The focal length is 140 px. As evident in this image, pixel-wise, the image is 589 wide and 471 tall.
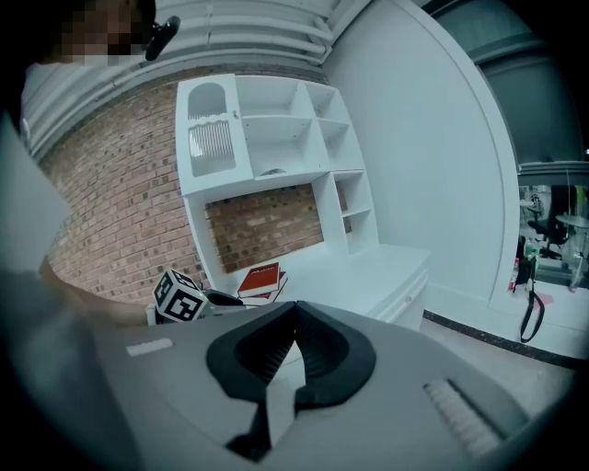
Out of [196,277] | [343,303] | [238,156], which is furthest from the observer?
[196,277]

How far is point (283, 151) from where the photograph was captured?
82.0 cm

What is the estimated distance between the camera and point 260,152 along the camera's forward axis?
0.77 meters

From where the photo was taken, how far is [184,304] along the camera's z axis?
17.8 centimetres

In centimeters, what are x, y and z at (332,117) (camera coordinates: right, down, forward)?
(25.2, -83.4, 80.8)

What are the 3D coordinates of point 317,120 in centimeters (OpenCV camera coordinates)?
(10.9, -63.4, 64.5)

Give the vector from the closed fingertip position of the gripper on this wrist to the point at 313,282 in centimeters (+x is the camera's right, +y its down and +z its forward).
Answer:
(7.9, 17.3, 50.4)

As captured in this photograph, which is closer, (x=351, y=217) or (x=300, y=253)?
(x=300, y=253)

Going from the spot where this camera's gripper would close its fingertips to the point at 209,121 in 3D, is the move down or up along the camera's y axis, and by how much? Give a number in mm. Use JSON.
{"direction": "up", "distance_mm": 536}

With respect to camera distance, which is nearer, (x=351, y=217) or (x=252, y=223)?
(x=252, y=223)

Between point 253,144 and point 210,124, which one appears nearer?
point 210,124

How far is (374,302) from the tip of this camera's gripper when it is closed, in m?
0.41

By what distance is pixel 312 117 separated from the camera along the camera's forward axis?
640 millimetres

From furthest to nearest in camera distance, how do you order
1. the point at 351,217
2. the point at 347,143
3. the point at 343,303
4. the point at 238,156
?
the point at 351,217
the point at 347,143
the point at 238,156
the point at 343,303

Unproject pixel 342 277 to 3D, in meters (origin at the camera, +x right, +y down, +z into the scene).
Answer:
(0.203, 0.197, 0.591)

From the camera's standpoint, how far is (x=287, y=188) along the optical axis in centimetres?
92.1

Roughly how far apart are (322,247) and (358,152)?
0.68 m

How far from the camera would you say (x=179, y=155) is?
0.42 m

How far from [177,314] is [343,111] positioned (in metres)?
1.22

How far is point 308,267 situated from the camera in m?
0.78

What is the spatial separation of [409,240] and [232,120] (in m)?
1.33

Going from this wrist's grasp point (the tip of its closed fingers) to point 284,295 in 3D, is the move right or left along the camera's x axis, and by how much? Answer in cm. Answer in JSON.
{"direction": "left", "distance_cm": 4.6}

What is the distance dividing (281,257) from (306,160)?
2.090 feet

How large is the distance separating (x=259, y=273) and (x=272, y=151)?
2.398 ft

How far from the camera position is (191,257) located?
71.7 cm

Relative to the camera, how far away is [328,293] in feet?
1.65

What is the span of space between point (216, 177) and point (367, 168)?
1.11 metres
